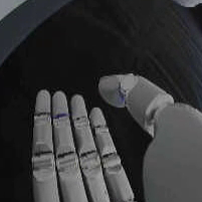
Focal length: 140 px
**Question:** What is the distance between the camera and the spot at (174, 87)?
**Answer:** Approximately 1002 millimeters

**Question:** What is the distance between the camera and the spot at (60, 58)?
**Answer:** Approximately 647 millimeters

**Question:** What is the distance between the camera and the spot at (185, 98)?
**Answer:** Approximately 1035 millimeters

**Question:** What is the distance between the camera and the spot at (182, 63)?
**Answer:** Approximately 1195 millimeters

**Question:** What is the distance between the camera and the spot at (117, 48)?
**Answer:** Approximately 837 millimeters

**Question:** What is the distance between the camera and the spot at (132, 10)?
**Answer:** Approximately 1049 millimeters

